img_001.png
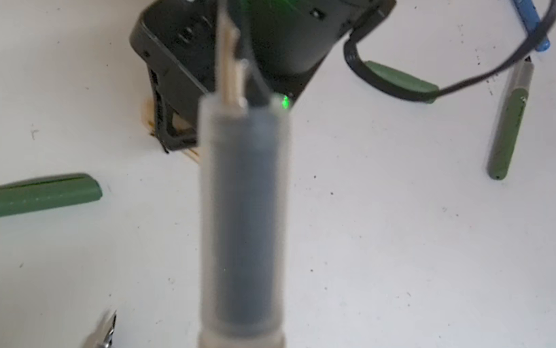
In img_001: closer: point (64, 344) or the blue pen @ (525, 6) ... point (64, 344)
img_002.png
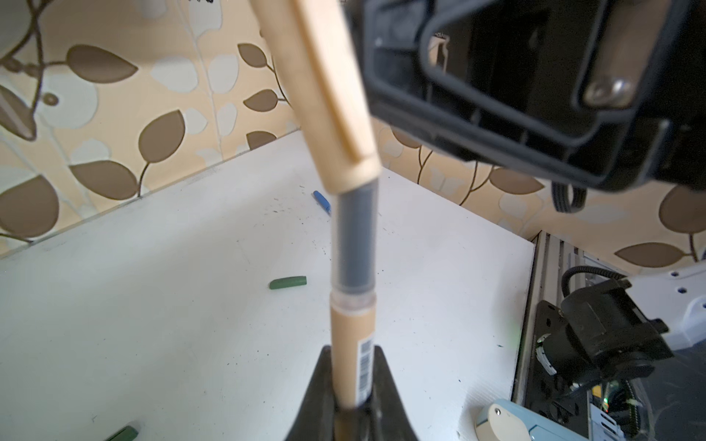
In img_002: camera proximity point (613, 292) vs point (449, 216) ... point (613, 292)
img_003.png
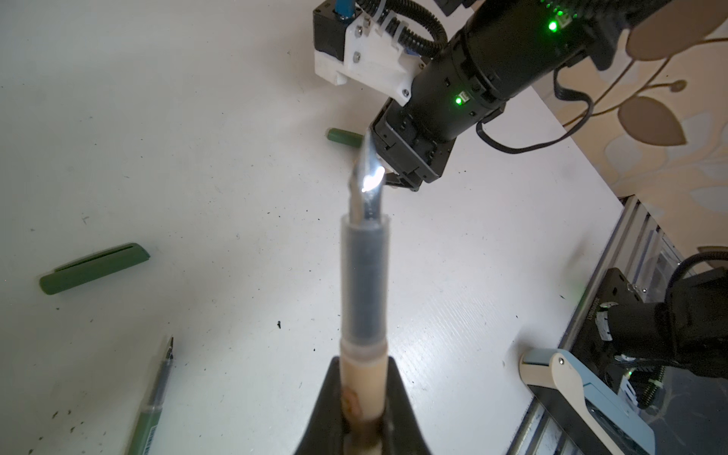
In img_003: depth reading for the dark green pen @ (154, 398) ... 7 inches
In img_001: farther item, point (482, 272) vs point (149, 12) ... point (482, 272)
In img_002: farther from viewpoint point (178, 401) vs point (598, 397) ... point (598, 397)
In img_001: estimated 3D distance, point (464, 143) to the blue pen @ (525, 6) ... 6 inches
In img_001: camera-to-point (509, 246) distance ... 12 inches
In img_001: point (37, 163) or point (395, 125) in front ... point (37, 163)
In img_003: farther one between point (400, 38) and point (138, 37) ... point (138, 37)
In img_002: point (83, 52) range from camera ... 15 inches
